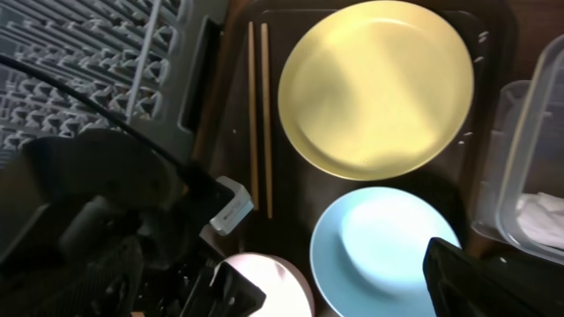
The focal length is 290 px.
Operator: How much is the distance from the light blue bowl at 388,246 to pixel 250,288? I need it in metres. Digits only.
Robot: 0.134
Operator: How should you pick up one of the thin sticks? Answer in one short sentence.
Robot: Close the gripper gently across its narrow width near the middle, without disturbing the stick beside it.
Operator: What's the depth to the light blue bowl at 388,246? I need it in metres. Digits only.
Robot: 0.271
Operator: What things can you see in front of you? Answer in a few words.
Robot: Yellow plate, blue dish, pink dish, chopsticks, clear plastic container, grey rack
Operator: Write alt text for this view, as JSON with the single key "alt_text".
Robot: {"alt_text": "Wrist-camera view of yellow, light blue and pink dishes on a dark surface, with a pair of chopsticks, a clear plastic container and a grey rack nearby."}
